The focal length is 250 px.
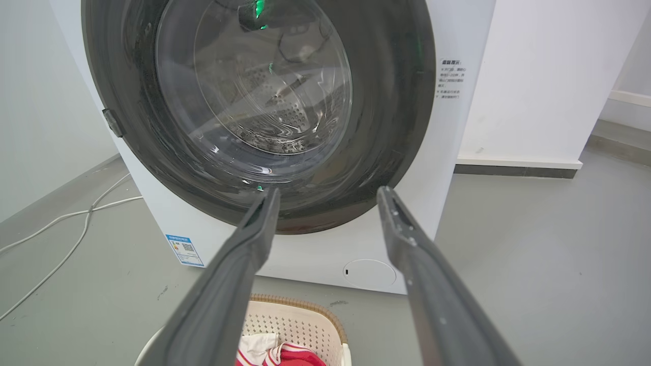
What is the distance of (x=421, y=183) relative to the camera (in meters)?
0.396

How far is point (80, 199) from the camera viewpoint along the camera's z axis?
102.4cm

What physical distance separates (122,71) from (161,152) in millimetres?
134

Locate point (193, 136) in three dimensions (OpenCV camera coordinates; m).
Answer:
(-0.230, -0.075, 0.443)

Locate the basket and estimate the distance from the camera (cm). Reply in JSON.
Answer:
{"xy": [300, 317], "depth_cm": 44.8}

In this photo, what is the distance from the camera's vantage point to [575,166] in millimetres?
917

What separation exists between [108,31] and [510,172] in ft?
4.058

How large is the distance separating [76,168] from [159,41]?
1043 mm

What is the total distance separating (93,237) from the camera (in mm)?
837

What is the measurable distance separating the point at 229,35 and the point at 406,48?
25.7 centimetres

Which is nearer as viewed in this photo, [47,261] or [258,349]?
[258,349]

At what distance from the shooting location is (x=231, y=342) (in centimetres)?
6.8

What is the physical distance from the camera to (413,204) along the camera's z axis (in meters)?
0.419

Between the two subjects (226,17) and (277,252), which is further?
(277,252)

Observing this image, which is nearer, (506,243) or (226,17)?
(226,17)

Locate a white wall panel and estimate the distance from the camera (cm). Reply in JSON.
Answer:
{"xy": [539, 77], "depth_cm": 79.4}

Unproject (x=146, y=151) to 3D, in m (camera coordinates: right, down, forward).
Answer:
(-0.311, -0.047, 0.437)

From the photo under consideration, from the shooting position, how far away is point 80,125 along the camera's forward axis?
101.0 centimetres

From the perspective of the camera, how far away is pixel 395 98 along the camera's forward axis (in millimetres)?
301
